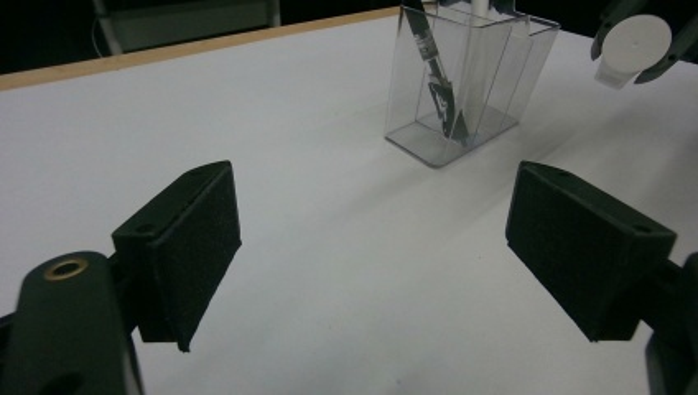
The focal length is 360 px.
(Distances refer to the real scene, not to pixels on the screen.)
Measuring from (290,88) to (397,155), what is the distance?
14.8 cm

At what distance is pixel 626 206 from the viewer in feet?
0.251

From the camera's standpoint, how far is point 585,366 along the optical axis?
0.159m

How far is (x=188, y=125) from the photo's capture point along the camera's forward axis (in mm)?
297

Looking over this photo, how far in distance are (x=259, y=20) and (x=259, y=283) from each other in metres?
1.810

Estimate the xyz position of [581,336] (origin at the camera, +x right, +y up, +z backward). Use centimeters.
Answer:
(11.4, -6.8, -17.1)

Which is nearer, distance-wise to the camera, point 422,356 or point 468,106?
point 422,356

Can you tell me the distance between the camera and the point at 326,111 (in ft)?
1.075

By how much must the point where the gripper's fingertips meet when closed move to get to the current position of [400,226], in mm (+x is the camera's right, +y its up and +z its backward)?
(22, -12, -109)

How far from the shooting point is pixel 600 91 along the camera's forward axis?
15.58 inches

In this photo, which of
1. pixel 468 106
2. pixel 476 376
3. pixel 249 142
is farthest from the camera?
pixel 249 142

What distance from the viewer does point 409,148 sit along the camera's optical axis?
0.917 feet

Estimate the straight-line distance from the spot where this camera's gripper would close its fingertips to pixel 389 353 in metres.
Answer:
0.080

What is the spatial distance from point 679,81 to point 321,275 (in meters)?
0.513

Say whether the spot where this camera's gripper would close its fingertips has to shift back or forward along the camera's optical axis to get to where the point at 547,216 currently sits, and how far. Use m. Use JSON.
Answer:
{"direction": "back", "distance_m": 0.023}

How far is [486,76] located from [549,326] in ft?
0.512

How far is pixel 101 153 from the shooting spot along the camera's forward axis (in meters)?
0.262

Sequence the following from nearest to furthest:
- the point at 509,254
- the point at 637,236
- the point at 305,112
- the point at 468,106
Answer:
the point at 637,236 < the point at 509,254 < the point at 468,106 < the point at 305,112

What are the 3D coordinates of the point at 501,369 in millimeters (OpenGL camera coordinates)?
(68, -77, -157)

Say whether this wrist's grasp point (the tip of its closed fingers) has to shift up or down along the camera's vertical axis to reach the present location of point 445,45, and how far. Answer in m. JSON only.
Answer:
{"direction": "up", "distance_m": 0.099}

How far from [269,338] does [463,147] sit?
0.196 m

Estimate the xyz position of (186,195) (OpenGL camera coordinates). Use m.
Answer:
(-0.036, 0.000, -0.081)

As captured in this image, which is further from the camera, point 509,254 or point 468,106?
point 468,106

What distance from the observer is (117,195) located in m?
0.230

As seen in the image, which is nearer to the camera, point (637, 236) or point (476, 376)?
point (637, 236)

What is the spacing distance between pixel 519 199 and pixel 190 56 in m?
0.415

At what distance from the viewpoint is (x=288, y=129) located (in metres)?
0.301
